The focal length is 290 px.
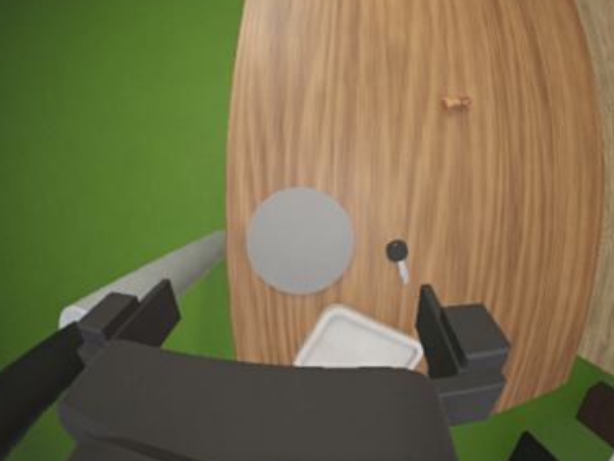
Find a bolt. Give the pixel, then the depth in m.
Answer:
(456,102), 0.253 m

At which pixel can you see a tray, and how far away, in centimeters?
(356,342), 29.1 centimeters

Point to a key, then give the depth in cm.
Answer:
[399, 255], 27.9 cm

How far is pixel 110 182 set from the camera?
95.8 centimetres

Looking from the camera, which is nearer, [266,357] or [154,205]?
[266,357]

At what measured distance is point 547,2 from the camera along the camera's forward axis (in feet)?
0.783

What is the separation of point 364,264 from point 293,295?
0.256 feet

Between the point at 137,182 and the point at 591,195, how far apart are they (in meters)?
1.273

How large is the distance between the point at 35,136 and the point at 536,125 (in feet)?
5.790

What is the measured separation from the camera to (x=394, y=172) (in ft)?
0.891

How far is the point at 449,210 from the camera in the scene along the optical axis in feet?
0.912

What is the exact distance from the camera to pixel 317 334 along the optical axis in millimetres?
279

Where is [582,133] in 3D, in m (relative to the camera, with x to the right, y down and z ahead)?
(0.399, -0.141, 0.268)

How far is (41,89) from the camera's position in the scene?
88.3cm

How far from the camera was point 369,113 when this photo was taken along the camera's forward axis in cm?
26.4

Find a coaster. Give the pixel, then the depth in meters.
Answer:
(299, 241), 0.274 meters

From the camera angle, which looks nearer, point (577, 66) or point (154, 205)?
point (577, 66)

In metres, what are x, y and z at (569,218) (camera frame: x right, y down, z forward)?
(0.361, -0.013, 0.284)

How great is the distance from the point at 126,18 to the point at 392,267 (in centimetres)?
143.2

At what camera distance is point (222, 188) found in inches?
38.38

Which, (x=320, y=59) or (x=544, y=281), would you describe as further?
(x=544, y=281)
